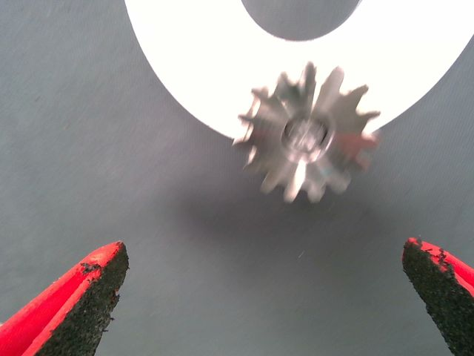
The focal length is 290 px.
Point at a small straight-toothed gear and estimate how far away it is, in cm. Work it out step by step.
Position in the image: (306, 144)
Edges: (246, 164), (356, 111)
Apparent span = sqrt((356 - 246)**2 + (164 - 111)**2) = 122 px
True span ~ 4.3 cm
Distance from the camera = focal length * true span / apparent span = 290 * 4.3 / 122 = 10.2 cm
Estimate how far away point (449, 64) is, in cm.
11.0
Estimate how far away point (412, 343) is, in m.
0.190
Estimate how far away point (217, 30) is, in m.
0.113
